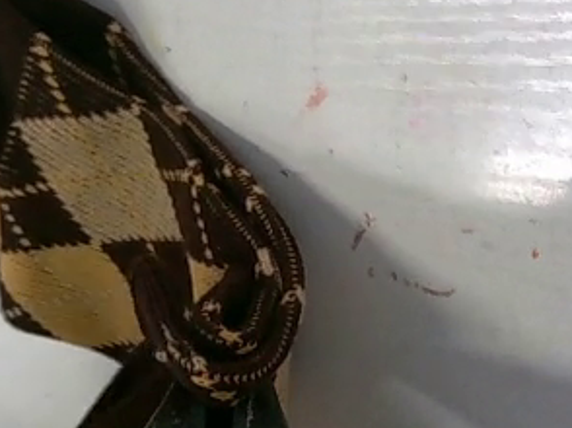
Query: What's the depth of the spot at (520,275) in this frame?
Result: about 131 mm
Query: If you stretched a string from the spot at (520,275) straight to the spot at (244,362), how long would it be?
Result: about 50 mm
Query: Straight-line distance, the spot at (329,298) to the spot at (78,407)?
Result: about 128 mm
